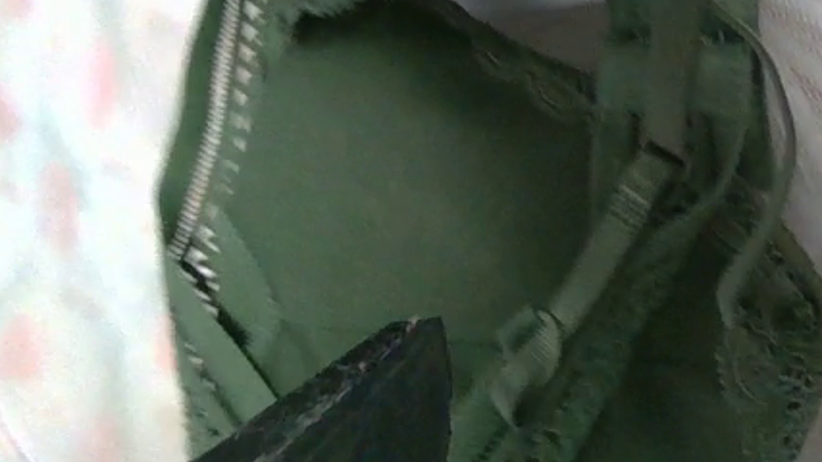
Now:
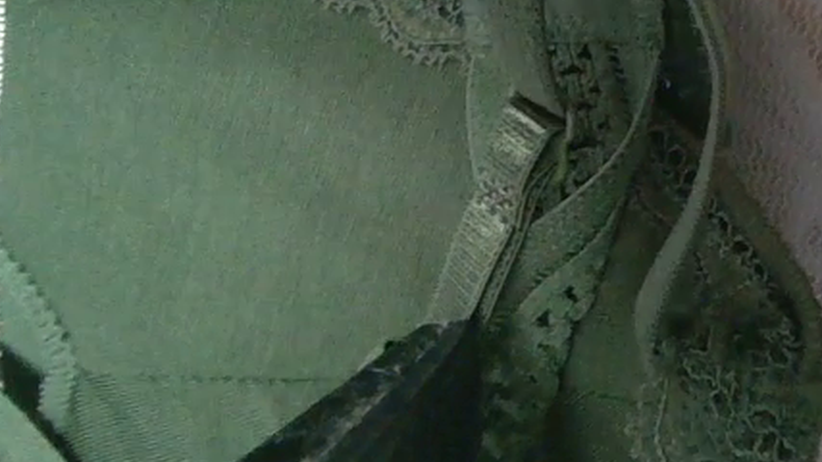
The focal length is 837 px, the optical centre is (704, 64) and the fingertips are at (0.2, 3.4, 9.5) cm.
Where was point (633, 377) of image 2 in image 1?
[716, 329]
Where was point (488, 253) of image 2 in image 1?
[619, 247]
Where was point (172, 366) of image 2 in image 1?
[351, 322]
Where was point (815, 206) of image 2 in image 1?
out of view
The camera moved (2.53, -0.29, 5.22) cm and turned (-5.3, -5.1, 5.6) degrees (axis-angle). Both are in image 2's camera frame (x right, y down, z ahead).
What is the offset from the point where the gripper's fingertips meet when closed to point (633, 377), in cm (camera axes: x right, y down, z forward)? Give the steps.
Match in image 1: (716, 329)
Lens distortion: small
With the camera's turn undone = (716, 329) rotated by (5.3, 5.1, -5.6) degrees = (811, 242)
Parallax in x = 811 − 633 = 178 px
Pixels from centre = 811 − 704 = 107 px
Depth = (focal length × move right − pixels from centre × move ahead) / parallax = (837 × 2.53 − 107 × 5.22) / 178 = (2117.61 − 558.54) / 178 = 1559.07 / 178 = 8.8 cm
Right of the camera = (x − centre x) × depth / focal length = (633 − 704) × 8.8 / 837 = -0.7 cm
Down from the camera = (y − centre y) × depth / focal length = (377 − 64) × 8.8 / 837 = 3.3 cm
From the fingertips = (right, down, depth) − fingertips = (-0.7, 3.3, 8.8) − (0.2, 3.4, 9.5) = (-0.9, -0.1, -0.7) cm
If I closed now, would that point be between the fingertips? yes
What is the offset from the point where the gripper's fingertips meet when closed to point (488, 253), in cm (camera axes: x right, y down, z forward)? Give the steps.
Match in image 1: (619, 247)
Lens distortion: small
With the camera's turn undone = (619, 247) rotated by (5.3, 5.1, -5.6) degrees = (709, 170)
Parallax in x = 709 − 488 = 221 px
Pixels from centre = 709 − 704 = 5 px
Depth = (focal length × move right − pixels from centre × move ahead) / parallax = (837 × 2.53 − 5 × 5.22) / 221 = (2117.61 − 26.1) / 221 = 2091.51 / 221 = 9.5 cm
Right of the camera = (x − centre x) × depth / focal length = (488 − 704) × 9.5 / 837 = -2.5 cm
Down from the camera = (y − centre y) × depth / focal length = (253 − 64) × 9.5 / 837 = 2.1 cm
From the fingertips = (right, down, depth) − fingertips = (-2.5, 2.1, 9.5) − (0.2, 3.4, 9.5) = (-2.7, -1.3, 0.0) cm
If I closed now, would that point be between the fingertips? maybe
